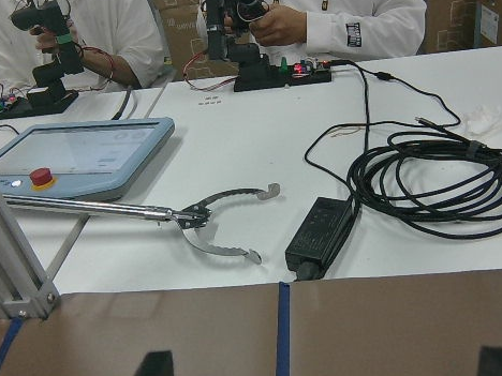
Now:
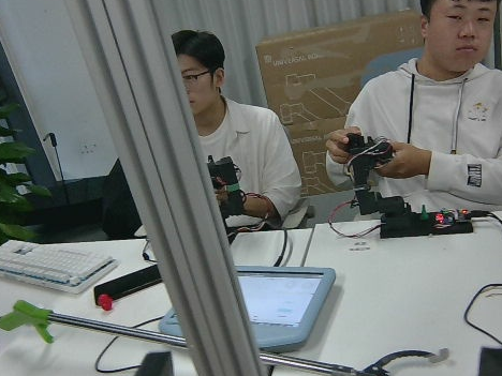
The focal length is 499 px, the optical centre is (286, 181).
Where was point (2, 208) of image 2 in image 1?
out of view
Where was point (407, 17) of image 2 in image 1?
out of view
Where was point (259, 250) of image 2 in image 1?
[98, 110]
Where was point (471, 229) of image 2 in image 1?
[329, 78]
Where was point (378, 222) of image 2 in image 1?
[234, 75]
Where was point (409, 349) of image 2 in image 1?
[238, 188]
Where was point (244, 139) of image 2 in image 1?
out of view
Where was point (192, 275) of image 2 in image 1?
out of view
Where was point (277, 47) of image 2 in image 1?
out of view
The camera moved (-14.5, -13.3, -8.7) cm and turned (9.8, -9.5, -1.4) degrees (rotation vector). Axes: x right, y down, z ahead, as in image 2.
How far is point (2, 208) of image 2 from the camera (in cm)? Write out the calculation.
Same point in image 1: out of view, so can't triangulate
Depth by eye ≈ 271.8 cm
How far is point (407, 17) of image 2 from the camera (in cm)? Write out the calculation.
Same point in image 1: out of view, so can't triangulate
Depth by eye ≈ 268.6 cm
